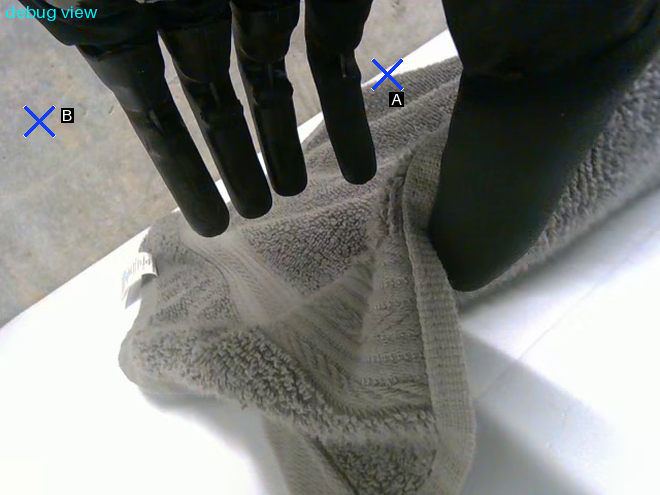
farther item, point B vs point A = point A
